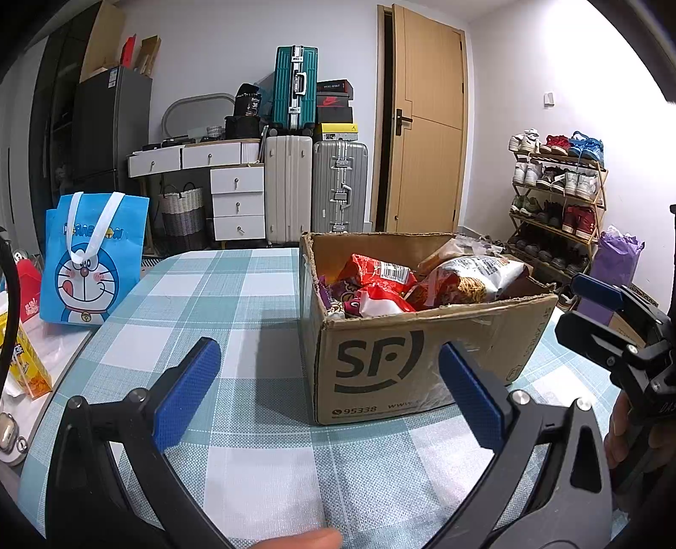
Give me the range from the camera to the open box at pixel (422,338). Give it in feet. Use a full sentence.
The open box at pixel (422,338) lies at roughly 0.6 feet from the camera.

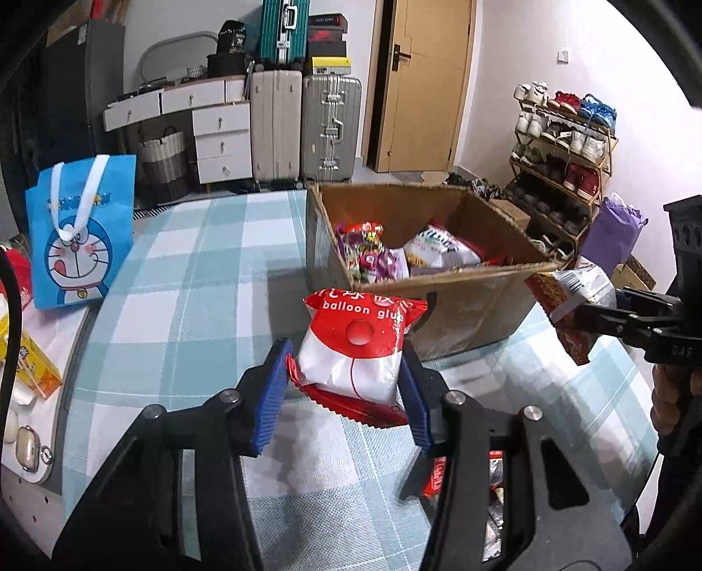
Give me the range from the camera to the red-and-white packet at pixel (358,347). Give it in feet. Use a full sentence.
The red-and-white packet at pixel (358,347) lies at roughly 0.3 feet from the camera.

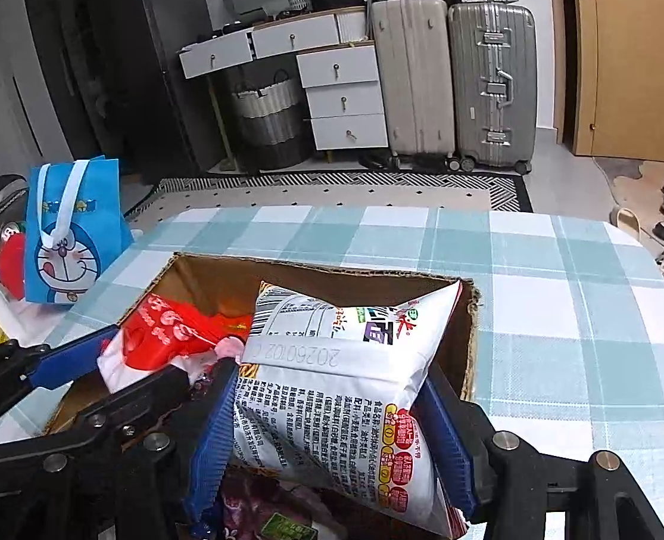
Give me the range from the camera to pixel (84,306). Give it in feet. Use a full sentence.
Pixel (84,306) lies at roughly 1.5 feet from the camera.

